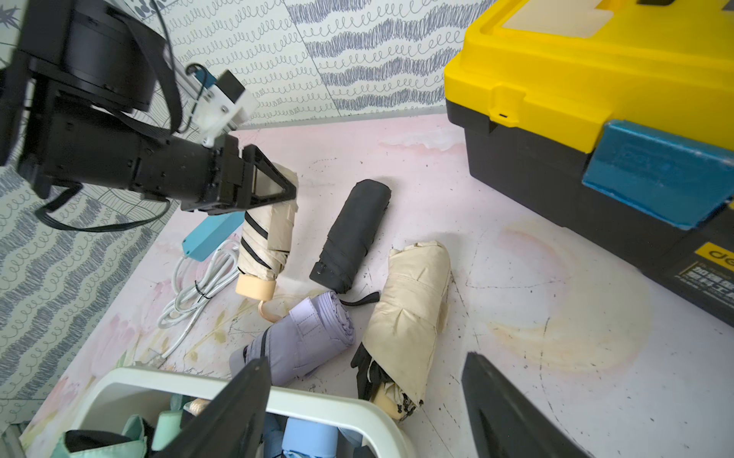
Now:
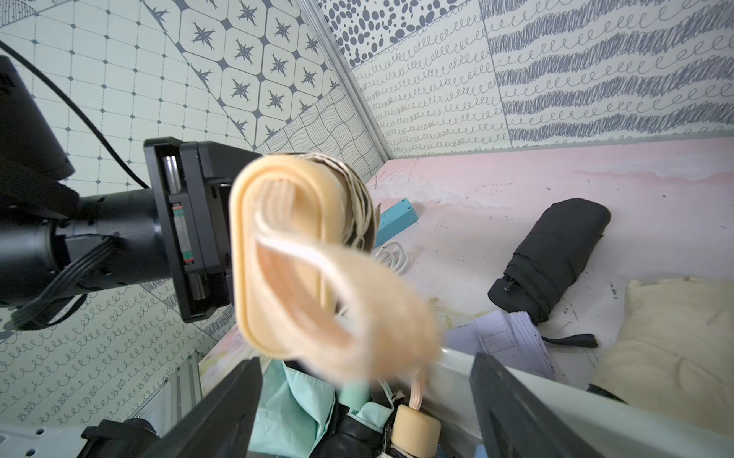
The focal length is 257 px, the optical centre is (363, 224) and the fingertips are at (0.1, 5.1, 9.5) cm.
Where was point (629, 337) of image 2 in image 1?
[381, 299]
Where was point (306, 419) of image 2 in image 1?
out of view
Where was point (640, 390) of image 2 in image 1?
[377, 342]
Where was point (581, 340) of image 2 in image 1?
[371, 298]
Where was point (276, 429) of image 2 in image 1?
out of view
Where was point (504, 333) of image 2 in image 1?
[312, 316]
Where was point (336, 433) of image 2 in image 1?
out of view
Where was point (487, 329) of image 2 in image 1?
[300, 316]
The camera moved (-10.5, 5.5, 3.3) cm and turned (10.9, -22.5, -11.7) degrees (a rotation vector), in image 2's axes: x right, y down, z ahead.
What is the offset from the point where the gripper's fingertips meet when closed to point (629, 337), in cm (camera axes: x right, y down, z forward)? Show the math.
Same point in image 1: (381, 299)
Lens distortion: small
Without the rotation = (381, 299) rotated by (-10.9, 22.5, 11.7) degrees = (472, 382)
Parallax in x = 472 - 629 = -157 px
Pixels from centre = 472 - 363 = 109 px
Depth = (focal length * move right - pixels from centre * move ahead) / parallax = (257 * (-10.5) - 109 * 3.3) / (-157) = (-2698.5 - 359.7) / (-157) = -3058.2 / (-157) = 19.5 cm
Right of the camera: about 20.3 cm
Down from the camera: about 8.1 cm
From the fingertips = (right, down, depth) - fingertips = (20.3, 8.1, 19.5) - (0.1, 5.1, 9.5) = (20.2, 3.0, 10.0) cm
Is that point where the fingertips would close? no
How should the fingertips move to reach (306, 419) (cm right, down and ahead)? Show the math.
Same point in image 1: out of view, so can't triangulate
Depth: about 19.4 cm
Right of the camera: about -4.3 cm
Down from the camera: about 13.8 cm
From the fingertips = (right, down, depth) - fingertips = (-4.3, 13.8, 19.4) - (0.1, 5.1, 9.5) = (-4.4, 8.7, 9.9) cm
Is that point where the fingertips would close? no
